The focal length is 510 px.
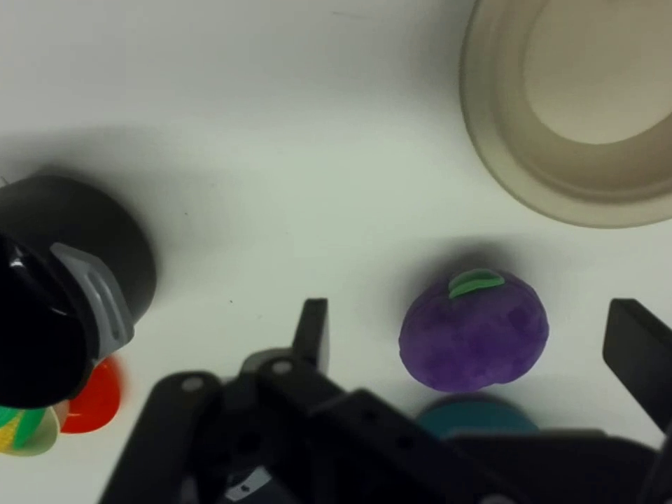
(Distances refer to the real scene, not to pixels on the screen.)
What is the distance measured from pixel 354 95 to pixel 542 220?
130 millimetres

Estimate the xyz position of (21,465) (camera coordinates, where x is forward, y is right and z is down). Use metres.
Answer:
(0.451, -0.266, 0.181)

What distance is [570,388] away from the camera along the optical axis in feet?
1.141

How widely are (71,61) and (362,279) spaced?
0.674 feet

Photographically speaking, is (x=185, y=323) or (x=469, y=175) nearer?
(x=469, y=175)

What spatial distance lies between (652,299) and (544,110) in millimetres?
143

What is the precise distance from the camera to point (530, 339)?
0.266 metres

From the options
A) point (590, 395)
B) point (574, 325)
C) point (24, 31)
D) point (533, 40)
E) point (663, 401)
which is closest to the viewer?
point (663, 401)

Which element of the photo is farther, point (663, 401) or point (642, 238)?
point (642, 238)

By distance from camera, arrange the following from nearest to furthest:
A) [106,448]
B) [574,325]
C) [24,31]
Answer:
[24,31] < [574,325] < [106,448]

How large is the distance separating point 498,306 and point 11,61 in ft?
0.973

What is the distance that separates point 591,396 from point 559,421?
31 millimetres

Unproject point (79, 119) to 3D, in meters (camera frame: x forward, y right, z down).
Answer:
(0.304, -0.147, -0.076)

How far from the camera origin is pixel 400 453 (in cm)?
8.2

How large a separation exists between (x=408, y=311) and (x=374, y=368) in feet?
0.244

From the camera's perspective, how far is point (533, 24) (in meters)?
0.245

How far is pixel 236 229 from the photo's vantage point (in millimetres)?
322

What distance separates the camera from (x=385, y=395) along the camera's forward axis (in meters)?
0.369

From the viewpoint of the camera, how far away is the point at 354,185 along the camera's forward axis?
0.983ft

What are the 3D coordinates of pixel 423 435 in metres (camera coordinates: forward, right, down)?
(0.087, 0.015, 0.031)

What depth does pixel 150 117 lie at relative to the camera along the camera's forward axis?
0.298 meters

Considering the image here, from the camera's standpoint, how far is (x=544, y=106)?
0.868 feet

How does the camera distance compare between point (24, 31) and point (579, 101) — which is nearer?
point (579, 101)
